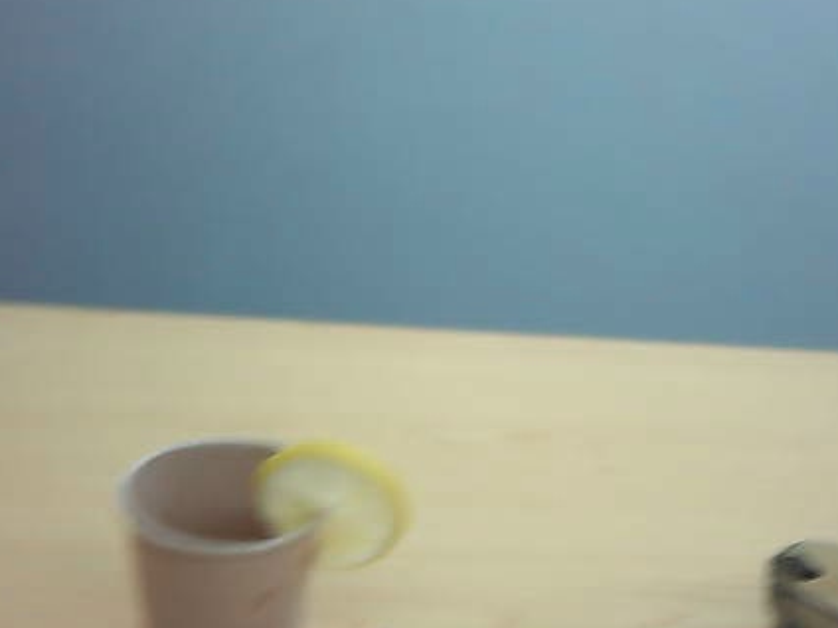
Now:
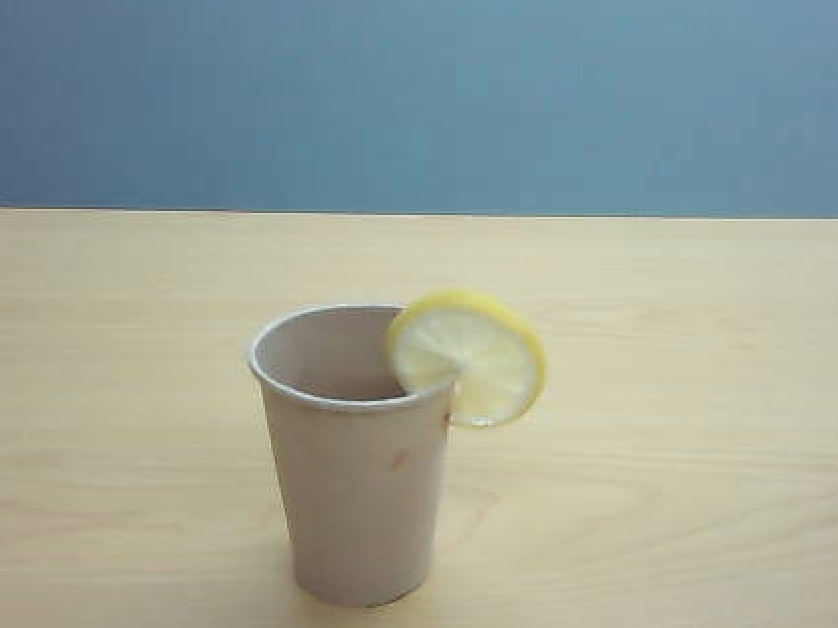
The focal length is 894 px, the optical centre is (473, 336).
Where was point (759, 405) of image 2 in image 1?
[616, 529]
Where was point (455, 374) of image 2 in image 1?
[320, 517]
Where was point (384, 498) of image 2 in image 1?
out of view
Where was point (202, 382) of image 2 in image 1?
[70, 496]
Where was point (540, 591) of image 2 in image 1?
out of view
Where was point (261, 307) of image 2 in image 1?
[138, 414]
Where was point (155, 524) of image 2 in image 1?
out of view
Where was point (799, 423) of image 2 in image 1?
[651, 547]
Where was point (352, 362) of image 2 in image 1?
[224, 494]
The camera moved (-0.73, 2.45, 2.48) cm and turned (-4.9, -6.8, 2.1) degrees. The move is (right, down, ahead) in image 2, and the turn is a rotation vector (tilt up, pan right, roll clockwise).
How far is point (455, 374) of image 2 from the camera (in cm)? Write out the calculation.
Match in image 1: (320, 517)
Lens distortion: small
With the camera's turn undone = (320, 517) rotated by (4.9, 6.8, -2.1) degrees = (434, 440)
Disparity in y = 440 - 374 = 66 px
Pixels from centre = 440 - 336 = 104 px
Depth = (focal length * move down - pixels from centre * move ahead) / disparity = (894 * 2.45 - 104 * 2.48) / 66 = (2190.3 - 257.92) / 66 = 1932.38 / 66 = 29.3 cm
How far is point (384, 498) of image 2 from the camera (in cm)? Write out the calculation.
Match in image 1: out of view, so can't triangulate
Estimated depth ~ 30.4 cm
